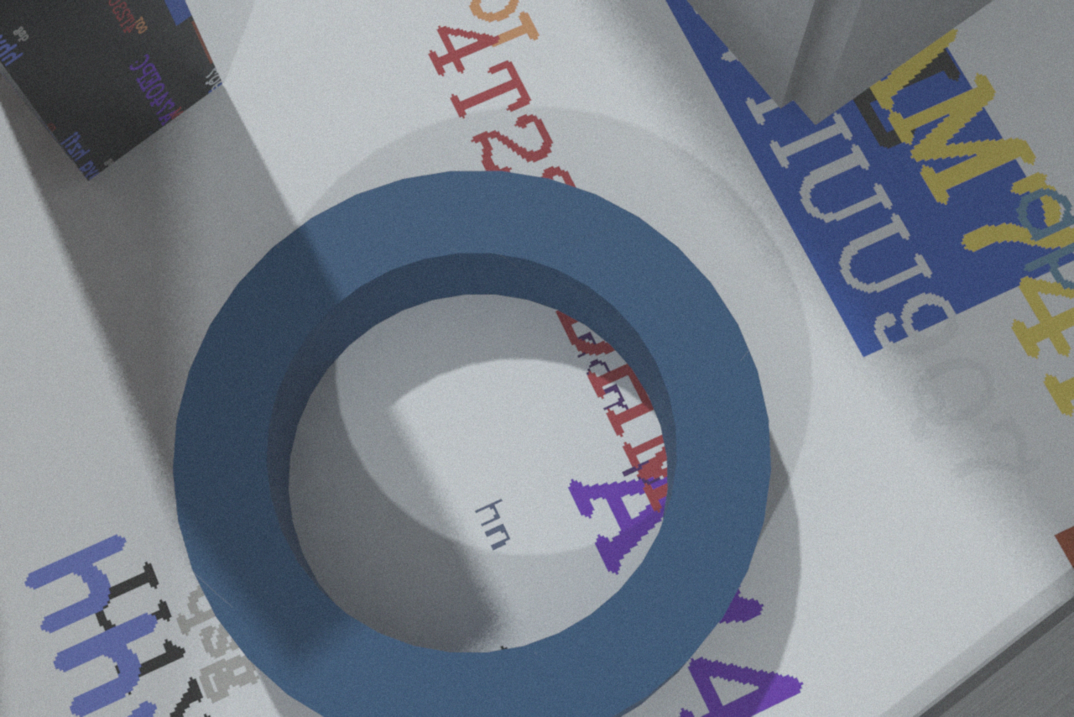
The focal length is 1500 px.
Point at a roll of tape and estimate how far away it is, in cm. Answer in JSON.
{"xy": [412, 267], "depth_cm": 29.0}
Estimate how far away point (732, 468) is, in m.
0.275
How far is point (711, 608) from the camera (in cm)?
26.7
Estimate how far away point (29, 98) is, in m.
0.282
